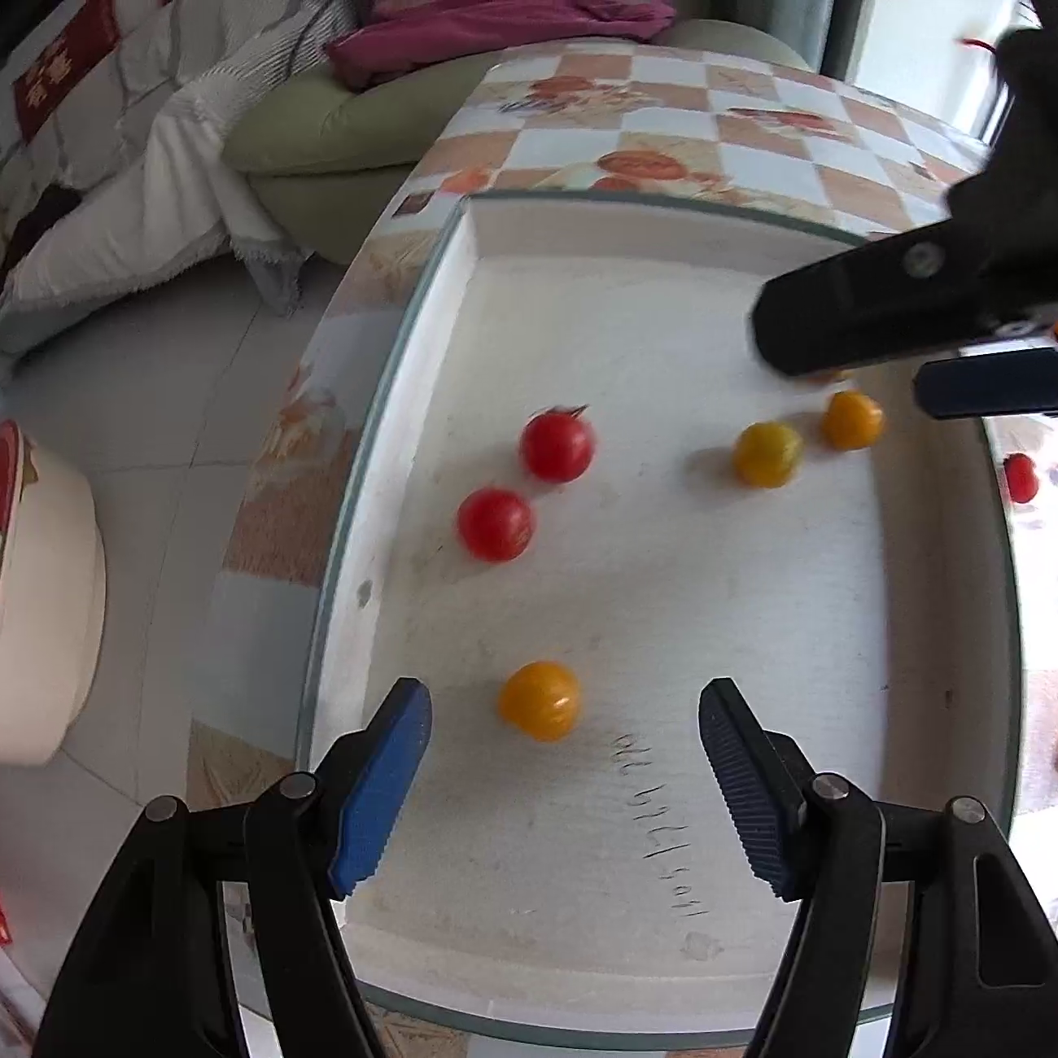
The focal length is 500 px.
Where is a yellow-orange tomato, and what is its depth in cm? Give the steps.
Position in the image: (539, 699)
Edge pixels: (510, 677), (576, 719)
Apparent size = sqrt((576 - 510)^2 + (719 - 677)^2) = 78 px
True size ≈ 2.1 cm
Depth = focal length * true size / apparent size = 500 * 2.1 / 78 = 13.5 cm
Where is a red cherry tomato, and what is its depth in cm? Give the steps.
Position in the image: (557, 446)
Edge pixels: (520, 445), (595, 445)
Apparent size = 595 - 520 = 75 px
True size ≈ 2.3 cm
Depth = focal length * true size / apparent size = 500 * 2.3 / 75 = 15.3 cm
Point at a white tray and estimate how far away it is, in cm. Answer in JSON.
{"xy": [530, 898], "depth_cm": 12.4}
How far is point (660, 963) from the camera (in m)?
0.115
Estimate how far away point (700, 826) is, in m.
0.128
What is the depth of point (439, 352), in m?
0.180
